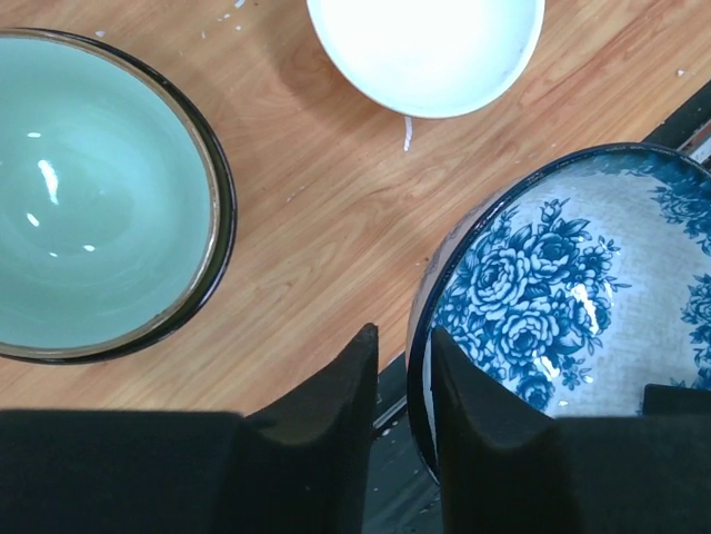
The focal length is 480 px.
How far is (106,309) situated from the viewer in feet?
0.704

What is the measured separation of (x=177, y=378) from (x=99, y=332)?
0.276 feet

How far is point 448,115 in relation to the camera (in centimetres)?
21.8

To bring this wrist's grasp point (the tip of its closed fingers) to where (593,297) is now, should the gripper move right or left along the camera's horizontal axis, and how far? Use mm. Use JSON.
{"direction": "right", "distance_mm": 74}

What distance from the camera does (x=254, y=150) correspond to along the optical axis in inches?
10.64

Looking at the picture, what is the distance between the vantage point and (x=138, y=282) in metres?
0.221

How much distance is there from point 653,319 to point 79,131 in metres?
0.240

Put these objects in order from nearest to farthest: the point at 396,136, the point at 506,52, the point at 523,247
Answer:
the point at 523,247
the point at 506,52
the point at 396,136

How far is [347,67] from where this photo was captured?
0.217 m

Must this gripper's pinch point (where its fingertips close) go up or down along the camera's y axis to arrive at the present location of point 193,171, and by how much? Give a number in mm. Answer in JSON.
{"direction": "up", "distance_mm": 58}

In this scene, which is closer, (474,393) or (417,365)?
(474,393)

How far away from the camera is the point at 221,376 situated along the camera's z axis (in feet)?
0.943

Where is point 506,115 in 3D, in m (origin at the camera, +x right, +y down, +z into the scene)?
(0.095, -0.095, 0.292)

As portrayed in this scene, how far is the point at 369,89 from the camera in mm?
218

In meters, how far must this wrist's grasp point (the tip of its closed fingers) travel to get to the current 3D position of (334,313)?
0.148

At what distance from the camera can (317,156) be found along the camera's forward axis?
27.7 cm

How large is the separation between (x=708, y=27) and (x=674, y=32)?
0.029 metres

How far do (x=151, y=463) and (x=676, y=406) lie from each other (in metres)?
0.174

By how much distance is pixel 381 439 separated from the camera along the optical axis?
0.313m

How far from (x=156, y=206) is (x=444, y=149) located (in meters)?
0.164

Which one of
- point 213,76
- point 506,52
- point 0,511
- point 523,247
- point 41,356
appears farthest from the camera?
point 213,76

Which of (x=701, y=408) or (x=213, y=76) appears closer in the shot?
(x=701, y=408)

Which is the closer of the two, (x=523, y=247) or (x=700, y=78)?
(x=523, y=247)

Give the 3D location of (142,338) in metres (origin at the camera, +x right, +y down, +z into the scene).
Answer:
(-0.087, 0.030, 0.208)

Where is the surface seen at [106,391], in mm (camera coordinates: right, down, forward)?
(-136, 68, 277)

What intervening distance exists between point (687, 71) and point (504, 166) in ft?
0.507

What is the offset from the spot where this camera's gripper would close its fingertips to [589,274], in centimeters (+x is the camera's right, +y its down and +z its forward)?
(7.1, -1.7, 2.0)
